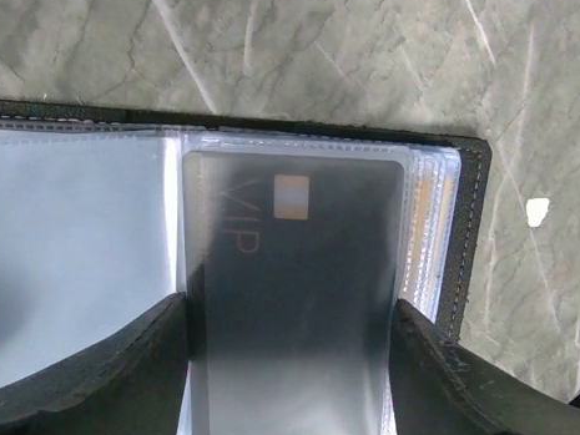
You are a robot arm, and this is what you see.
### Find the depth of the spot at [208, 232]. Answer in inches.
Maybe 5.1 in.

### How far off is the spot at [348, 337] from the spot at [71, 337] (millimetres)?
Just about 74 mm.

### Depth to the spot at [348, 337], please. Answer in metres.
Depth: 0.136 m.

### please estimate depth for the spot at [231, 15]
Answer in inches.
5.5 in.

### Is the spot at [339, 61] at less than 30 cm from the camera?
yes

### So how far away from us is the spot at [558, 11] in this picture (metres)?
It's roughly 0.154 m from the lens.

